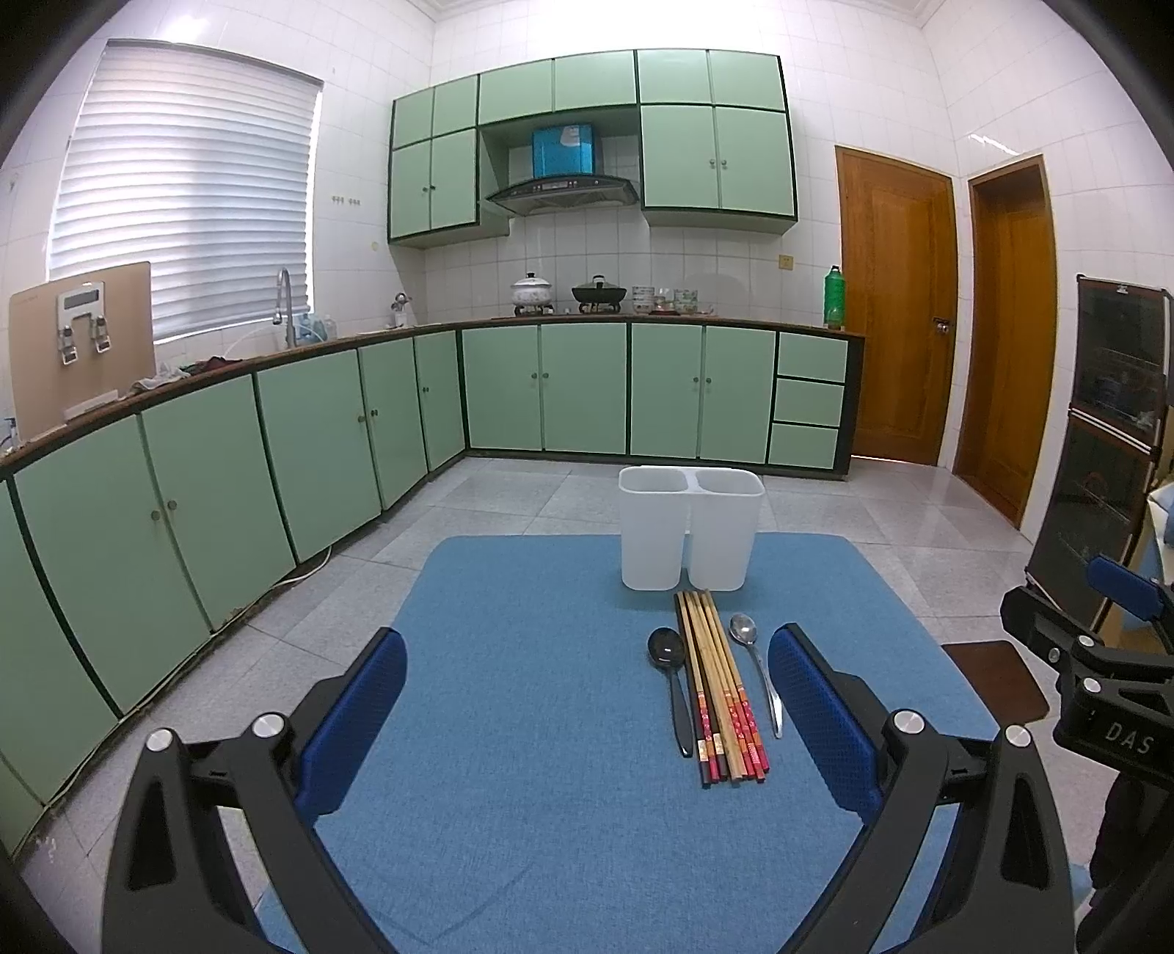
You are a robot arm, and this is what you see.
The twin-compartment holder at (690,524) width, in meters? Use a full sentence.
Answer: The twin-compartment holder at (690,524) is approximately 0.145 meters in width.
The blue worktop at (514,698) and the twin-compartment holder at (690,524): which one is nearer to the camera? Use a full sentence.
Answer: The blue worktop at (514,698) and the twin-compartment holder at (690,524) differ in depth, and the closer of them is the blue worktop.
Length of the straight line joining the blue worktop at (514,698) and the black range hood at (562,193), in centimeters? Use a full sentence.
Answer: In the real scene, the blue worktop at (514,698) and the black range hood at (562,193) are separated by 238.6 centimeters, point to point.
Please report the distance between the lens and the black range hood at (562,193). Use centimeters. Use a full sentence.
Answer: The distance between the lens and the black range hood at (562,193) is 196.0 centimeters.
